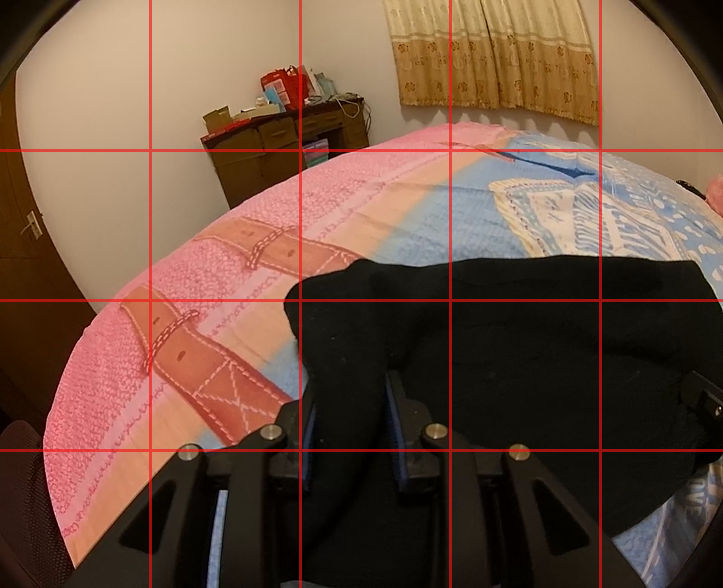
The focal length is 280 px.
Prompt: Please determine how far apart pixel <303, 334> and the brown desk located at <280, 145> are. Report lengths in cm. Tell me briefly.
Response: They're about 171.8 cm apart.

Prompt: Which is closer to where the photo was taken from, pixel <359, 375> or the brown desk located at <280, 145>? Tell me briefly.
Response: That would be pixel <359, 375>.

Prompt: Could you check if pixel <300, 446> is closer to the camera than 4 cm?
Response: No.

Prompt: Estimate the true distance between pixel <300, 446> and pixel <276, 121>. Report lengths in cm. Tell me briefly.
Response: Somewhere around 179.4 cm.

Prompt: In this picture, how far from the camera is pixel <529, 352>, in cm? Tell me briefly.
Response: 12.4 cm or so.

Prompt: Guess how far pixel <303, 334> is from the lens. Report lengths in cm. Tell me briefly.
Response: Maybe 13.6 cm.

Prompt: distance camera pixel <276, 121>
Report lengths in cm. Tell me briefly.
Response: Approximately 135.5 cm.

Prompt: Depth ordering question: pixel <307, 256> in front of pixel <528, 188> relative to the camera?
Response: Yes.

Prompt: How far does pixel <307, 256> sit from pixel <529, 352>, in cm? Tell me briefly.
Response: The distance is about 16.6 cm.

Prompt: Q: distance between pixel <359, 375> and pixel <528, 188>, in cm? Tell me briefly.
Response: It's about 33.4 cm.

